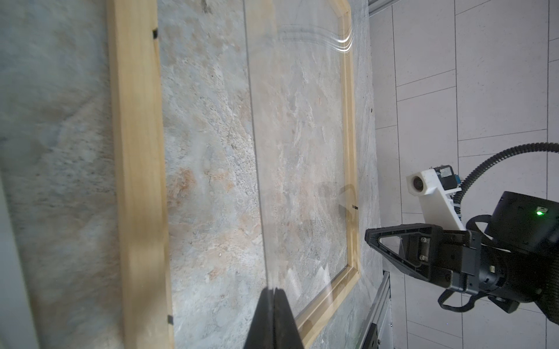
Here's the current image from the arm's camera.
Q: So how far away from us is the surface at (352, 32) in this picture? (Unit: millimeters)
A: It's about 406 mm away.
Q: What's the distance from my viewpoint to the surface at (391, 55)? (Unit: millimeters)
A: About 555 mm.
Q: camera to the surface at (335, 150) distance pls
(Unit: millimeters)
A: That's 324 mm.
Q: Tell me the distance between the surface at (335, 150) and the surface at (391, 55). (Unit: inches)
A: The distance is about 17.4 in.
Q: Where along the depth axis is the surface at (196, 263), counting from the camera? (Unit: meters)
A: Somewhere near 0.129 m.
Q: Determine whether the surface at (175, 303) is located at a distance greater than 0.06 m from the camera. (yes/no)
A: Yes
